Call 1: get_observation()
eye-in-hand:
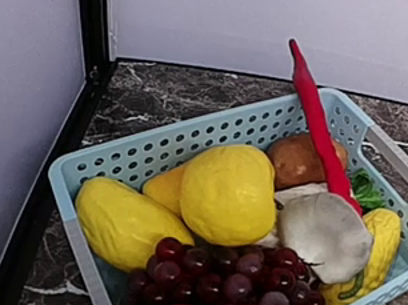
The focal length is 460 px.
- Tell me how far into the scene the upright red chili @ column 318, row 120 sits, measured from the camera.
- 40.3 centimeters.
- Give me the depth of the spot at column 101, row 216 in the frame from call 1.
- 34.2 centimeters.
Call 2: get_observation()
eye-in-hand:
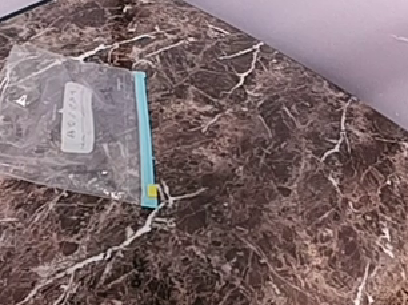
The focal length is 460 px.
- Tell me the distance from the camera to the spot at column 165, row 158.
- 49.5 centimeters.
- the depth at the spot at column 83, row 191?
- 43.0 centimeters.
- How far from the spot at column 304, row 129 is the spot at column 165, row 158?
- 21.0 centimeters.
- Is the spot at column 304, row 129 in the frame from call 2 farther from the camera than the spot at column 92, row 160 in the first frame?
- Yes.
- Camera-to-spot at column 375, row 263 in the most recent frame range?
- 47.0 centimeters.
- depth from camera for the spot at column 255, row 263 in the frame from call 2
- 42.7 centimeters.
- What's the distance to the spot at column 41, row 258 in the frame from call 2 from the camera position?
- 36.8 centimeters.
